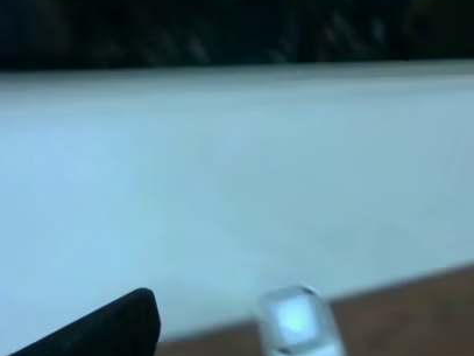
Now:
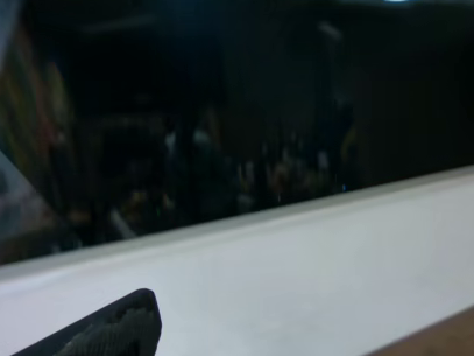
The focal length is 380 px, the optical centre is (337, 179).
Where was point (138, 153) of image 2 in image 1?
out of view
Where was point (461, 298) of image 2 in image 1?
out of view
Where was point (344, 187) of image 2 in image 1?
[414, 52]
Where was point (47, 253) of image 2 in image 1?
out of view
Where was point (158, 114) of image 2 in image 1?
out of view
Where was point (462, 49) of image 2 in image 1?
out of view
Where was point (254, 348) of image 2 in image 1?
[249, 256]
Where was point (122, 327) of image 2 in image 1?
on the gripper
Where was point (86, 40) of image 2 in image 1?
out of view
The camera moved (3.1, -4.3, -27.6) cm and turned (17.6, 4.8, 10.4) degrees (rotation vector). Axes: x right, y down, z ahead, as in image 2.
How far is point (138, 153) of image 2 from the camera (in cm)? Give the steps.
Same point in image 1: out of view, so can't triangulate
Depth by eye ≈ 68.1 cm
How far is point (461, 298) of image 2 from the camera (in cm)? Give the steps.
Same point in image 1: out of view, so can't triangulate
Depth by eye ≈ 101.2 cm
